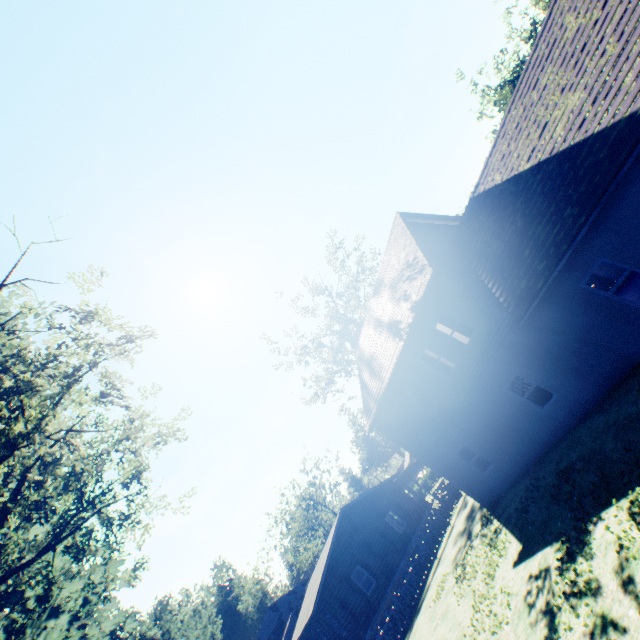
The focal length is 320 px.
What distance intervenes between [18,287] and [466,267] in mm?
22603

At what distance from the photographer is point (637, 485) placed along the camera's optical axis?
6.98 m

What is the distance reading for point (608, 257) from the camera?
9.45 meters

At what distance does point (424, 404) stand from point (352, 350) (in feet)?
88.7

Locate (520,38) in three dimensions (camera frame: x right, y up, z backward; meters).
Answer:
(20.04, 28.14, -31.98)

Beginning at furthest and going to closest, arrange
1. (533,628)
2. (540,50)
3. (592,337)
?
1. (540,50)
2. (592,337)
3. (533,628)

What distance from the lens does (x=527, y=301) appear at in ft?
36.4

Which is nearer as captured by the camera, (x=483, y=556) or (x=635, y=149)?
(x=635, y=149)

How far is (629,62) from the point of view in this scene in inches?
331

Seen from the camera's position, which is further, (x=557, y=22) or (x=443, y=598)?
(x=443, y=598)

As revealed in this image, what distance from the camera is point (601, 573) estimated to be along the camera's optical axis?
6.52 metres

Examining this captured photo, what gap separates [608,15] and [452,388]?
43.5ft

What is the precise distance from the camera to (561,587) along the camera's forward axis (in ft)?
24.4

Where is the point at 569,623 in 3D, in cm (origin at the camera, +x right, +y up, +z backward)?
(511, -621, -655)

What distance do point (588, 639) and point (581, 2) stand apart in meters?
16.9

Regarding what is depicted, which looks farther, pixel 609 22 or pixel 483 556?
pixel 483 556

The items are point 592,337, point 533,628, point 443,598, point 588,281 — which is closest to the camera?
point 533,628

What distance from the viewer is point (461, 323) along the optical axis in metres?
13.5

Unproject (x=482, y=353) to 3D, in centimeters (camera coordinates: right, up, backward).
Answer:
(664, -137, -1307)

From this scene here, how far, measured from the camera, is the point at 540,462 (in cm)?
1288

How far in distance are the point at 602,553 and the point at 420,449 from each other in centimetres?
1091

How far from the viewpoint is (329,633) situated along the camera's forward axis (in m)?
24.6

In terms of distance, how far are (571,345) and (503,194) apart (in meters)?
6.46
